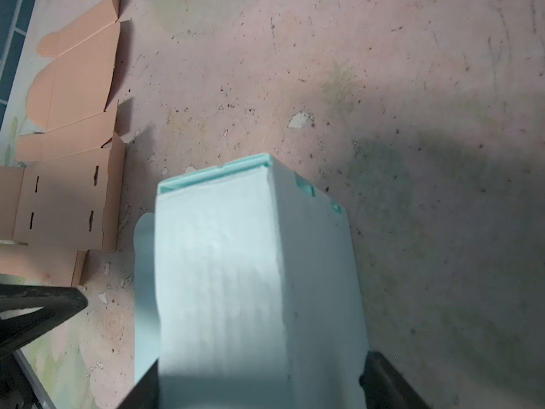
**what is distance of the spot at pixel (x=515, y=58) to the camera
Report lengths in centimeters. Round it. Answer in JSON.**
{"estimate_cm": 14}

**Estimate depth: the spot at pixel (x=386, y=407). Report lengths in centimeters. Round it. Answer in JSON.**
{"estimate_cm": 8}

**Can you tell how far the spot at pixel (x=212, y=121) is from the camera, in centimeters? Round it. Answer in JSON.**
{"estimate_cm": 24}

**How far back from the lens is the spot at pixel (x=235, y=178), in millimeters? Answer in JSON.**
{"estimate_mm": 81}

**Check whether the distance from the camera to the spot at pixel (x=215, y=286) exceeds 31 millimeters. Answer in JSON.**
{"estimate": true}

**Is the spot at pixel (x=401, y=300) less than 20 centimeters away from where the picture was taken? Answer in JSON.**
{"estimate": true}

